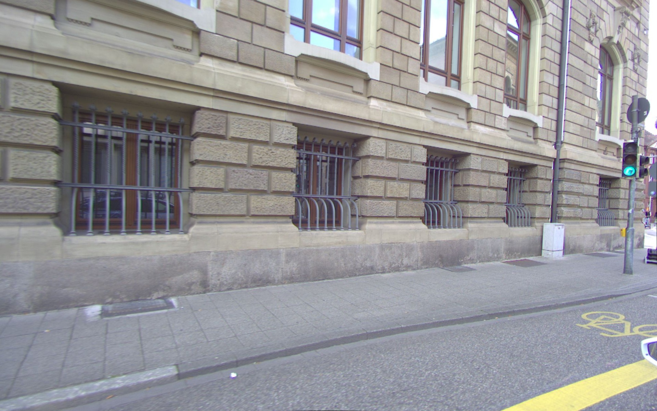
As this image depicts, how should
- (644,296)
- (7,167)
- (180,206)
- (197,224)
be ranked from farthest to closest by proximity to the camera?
(644,296)
(180,206)
(197,224)
(7,167)

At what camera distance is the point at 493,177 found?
9.05 m

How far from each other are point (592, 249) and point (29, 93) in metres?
15.0

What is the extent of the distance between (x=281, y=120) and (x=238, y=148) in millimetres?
922

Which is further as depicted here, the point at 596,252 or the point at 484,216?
the point at 596,252

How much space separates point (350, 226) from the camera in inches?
270

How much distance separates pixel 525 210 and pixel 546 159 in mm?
1782

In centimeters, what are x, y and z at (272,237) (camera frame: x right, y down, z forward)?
(-98, 47, 557)

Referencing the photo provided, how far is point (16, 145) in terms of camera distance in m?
3.95

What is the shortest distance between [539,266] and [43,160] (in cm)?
962

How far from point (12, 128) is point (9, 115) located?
0.14 m

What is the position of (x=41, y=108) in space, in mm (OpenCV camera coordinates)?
(-3442, -1132, 3999)

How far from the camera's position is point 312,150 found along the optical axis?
6.47 meters

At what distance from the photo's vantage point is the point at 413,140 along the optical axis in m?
7.43

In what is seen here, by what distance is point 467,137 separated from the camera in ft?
27.2

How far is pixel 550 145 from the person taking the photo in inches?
416

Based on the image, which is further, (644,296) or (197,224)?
(644,296)

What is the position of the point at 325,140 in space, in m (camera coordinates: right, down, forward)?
(-0.11, -1.31, 6.82)

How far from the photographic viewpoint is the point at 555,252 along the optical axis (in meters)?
10.2

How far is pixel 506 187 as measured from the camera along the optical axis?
10839 millimetres

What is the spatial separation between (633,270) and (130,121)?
1130 cm

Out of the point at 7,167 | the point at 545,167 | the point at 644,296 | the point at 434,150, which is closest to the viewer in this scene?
the point at 7,167

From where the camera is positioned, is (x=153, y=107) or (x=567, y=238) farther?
(x=567, y=238)
